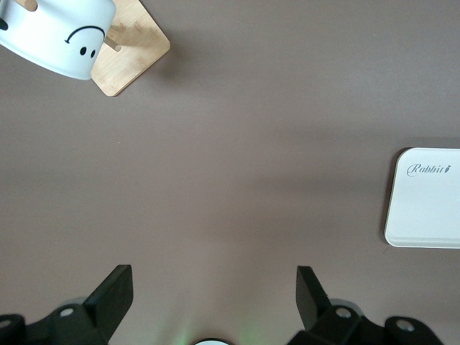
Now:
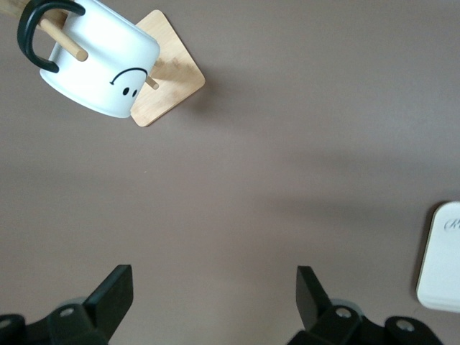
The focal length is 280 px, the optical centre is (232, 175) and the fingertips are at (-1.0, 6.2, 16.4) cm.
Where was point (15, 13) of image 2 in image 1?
out of view
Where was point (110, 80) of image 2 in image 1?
[65, 38]
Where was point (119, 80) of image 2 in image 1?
[75, 39]
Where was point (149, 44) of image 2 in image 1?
[103, 1]
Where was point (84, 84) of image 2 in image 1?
[38, 42]
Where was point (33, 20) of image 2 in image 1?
out of view
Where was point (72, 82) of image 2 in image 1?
[24, 40]
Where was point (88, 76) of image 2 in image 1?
[41, 33]
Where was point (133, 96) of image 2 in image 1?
[92, 56]
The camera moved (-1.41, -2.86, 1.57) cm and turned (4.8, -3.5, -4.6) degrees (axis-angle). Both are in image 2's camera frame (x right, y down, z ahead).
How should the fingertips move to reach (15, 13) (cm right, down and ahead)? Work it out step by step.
Match in image 1: out of view, so can't triangulate
Depth by eye ~ 23.1 cm
Right of the camera ~ -18.0 cm
Down from the camera ~ -13.5 cm
Offset = (right, down, depth) - fingertips = (-18.0, -13.5, 23.1) - (-1.0, 6.2, 16.4) = (-17.0, -19.7, 6.7) cm
Would closing now pinch that exact spot? no
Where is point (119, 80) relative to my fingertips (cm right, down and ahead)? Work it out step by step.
Match in image 1: (75, 39)
Lens distortion: small, but the parallax is too slight for a reliable depth
Depth by eye ~ 27.3 cm
Right of the camera = (x - centre x) * depth / focal length = (119 - 232) * 27.3 / 280 = -11.0 cm
Down from the camera = (y - centre y) * depth / focal length = (80 - 175) * 27.3 / 280 = -9.3 cm
Offset = (right, down, depth) - fingertips = (-11.0, -9.3, 27.3) - (-1.0, 6.2, 16.4) = (-10.0, -15.5, 10.9) cm
Would closing now pinch that exact spot? no
